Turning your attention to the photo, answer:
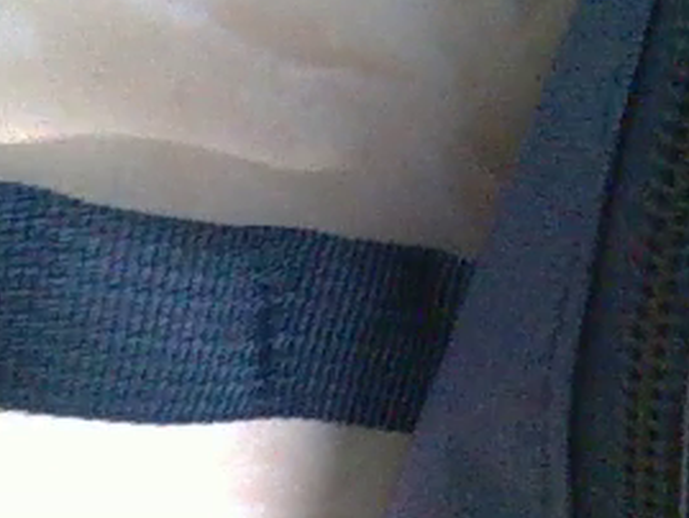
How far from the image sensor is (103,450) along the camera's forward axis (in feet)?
0.37

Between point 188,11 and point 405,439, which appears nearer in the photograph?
point 188,11

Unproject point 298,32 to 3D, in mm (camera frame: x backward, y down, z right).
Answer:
(-111, -24, -5)

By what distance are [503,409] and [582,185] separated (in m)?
0.02

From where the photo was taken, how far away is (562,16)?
0.13 meters

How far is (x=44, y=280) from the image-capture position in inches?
3.95

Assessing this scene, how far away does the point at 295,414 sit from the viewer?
120 mm

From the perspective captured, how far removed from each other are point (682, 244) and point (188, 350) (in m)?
0.05

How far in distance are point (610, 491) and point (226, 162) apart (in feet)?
0.17

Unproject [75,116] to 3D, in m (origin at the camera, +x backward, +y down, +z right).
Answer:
(-0.100, -0.013, -0.026)

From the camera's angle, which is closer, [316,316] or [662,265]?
[662,265]

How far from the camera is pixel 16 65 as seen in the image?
96 millimetres

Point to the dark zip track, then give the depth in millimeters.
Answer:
[687,247], 84 millimeters

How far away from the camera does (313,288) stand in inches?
4.62

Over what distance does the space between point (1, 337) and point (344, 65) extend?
0.05m

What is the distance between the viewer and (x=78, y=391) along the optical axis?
0.10 m

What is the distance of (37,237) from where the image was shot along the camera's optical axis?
99 millimetres
